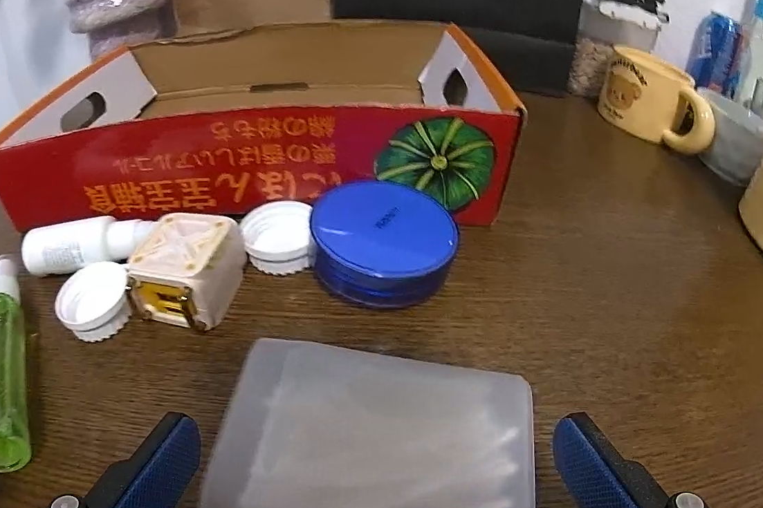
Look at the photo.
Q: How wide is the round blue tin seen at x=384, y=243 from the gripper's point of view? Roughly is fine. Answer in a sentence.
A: Width-wise, the round blue tin seen at x=384, y=243 comes in at 62 millimetres.
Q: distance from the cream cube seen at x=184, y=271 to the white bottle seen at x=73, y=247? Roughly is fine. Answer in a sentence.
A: The vector from the cream cube seen at x=184, y=271 to the white bottle seen at x=73, y=247 has a length of 87 millimetres.
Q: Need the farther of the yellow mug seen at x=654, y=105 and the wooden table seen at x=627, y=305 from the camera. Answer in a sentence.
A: Measured from the camera, the farther of the yellow mug seen at x=654, y=105 and the wooden table seen at x=627, y=305 is the yellow mug.
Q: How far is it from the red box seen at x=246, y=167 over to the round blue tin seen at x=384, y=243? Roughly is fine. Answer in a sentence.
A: From the red box seen at x=246, y=167 to the round blue tin seen at x=384, y=243 it is 83 millimetres.
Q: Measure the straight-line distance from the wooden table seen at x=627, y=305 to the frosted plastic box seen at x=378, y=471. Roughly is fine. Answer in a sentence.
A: The frosted plastic box seen at x=378, y=471 lies at a distance from the wooden table seen at x=627, y=305 of about 162 millimetres.
